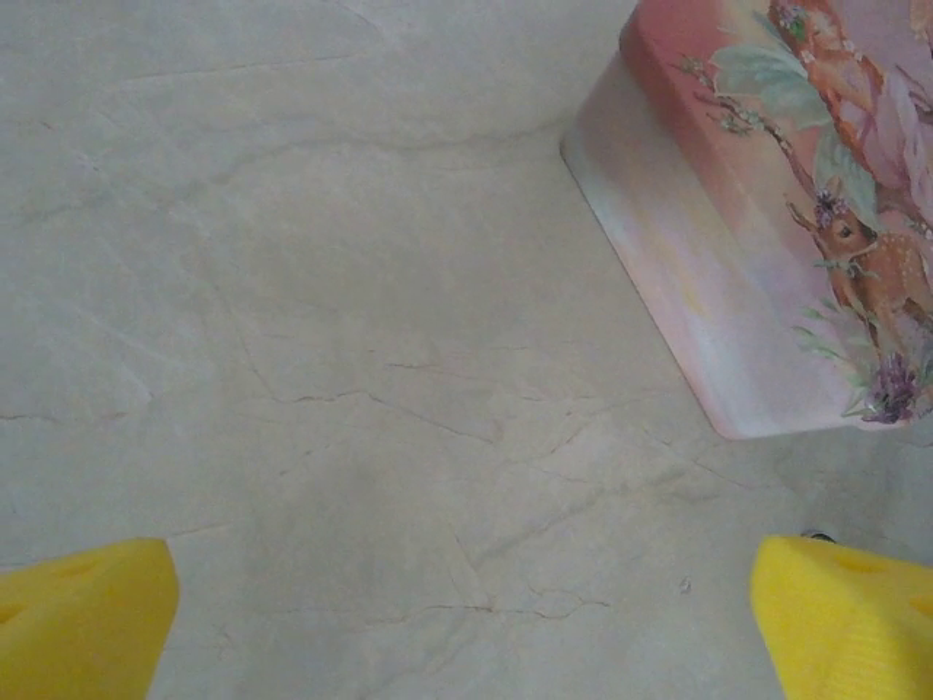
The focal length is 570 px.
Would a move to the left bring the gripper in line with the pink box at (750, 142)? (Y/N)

N

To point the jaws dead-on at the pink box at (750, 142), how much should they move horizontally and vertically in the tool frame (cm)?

right 10.4 cm and up 5.1 cm

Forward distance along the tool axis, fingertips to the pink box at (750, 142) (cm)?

14.7 cm

